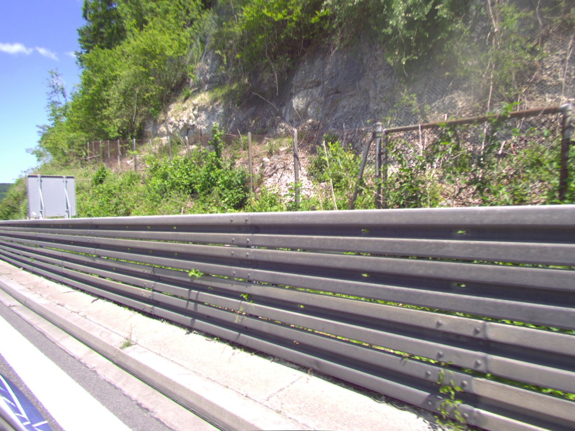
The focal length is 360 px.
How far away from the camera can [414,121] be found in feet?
14.2

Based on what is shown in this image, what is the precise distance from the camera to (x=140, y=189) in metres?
14.9

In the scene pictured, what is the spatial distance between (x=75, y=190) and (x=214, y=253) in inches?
303

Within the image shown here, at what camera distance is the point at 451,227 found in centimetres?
219

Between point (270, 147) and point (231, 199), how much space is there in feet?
20.4

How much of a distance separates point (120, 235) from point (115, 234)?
166 millimetres

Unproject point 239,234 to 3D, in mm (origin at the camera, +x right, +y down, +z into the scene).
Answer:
(-457, 177, 3398)

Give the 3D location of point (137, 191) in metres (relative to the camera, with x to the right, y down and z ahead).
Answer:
(-5.99, -0.91, 14.41)

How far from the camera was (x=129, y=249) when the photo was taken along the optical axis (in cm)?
519

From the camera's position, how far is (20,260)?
10.6 metres

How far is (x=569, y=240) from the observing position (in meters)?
1.74

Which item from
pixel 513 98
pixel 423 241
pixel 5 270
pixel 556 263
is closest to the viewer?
pixel 556 263

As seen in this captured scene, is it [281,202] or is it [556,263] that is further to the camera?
[281,202]

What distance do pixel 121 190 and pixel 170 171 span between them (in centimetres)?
302

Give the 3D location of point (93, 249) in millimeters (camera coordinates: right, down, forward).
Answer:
(-3287, 570, 6167)

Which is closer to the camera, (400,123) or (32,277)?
(400,123)

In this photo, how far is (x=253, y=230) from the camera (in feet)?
11.0

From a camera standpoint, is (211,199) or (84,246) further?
(211,199)

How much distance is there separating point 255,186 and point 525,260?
7.23 meters

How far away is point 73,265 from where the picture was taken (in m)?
6.90

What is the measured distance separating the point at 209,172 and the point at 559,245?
9751 millimetres

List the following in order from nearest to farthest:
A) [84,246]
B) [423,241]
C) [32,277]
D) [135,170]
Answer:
[423,241], [84,246], [32,277], [135,170]

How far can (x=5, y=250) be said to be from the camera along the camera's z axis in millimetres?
13216
